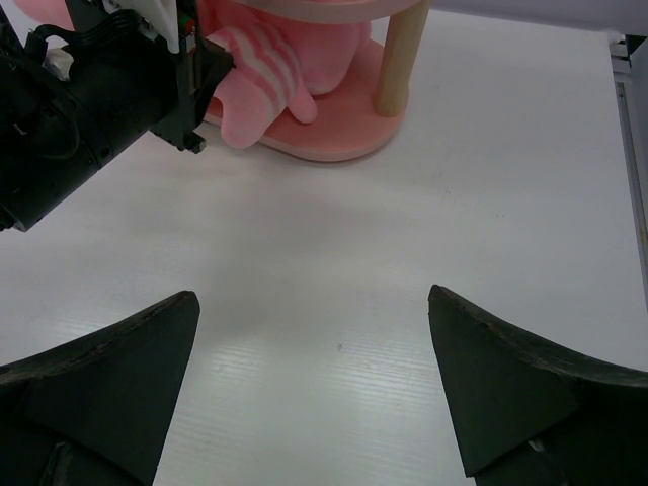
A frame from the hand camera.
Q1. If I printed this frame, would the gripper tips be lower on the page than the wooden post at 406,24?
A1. Yes

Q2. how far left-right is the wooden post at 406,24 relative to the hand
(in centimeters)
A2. Right by 7.2 cm

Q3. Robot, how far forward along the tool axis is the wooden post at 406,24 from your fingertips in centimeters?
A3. Approximately 26.7 cm

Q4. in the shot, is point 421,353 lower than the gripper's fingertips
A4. Yes

